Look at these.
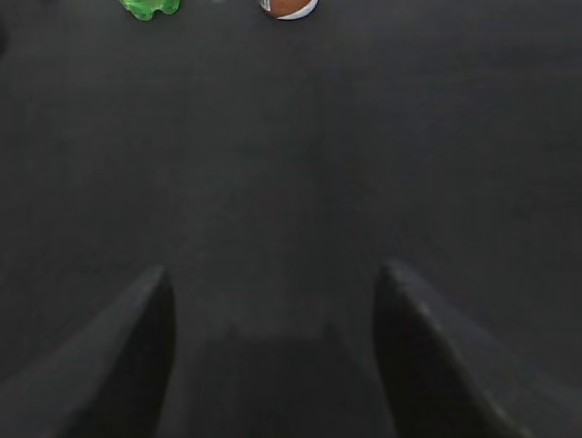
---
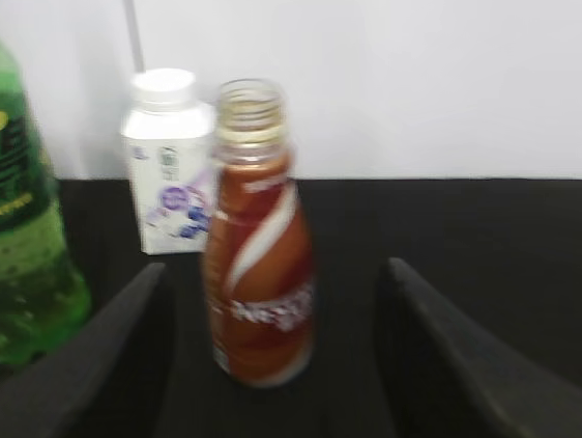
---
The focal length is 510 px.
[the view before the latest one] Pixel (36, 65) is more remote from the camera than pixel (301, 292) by 133 millimeters.
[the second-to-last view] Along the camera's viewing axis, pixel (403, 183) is 336 millimeters out.
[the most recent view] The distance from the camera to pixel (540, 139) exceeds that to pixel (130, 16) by 71 millimeters.
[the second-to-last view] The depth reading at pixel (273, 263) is 312 millimeters.
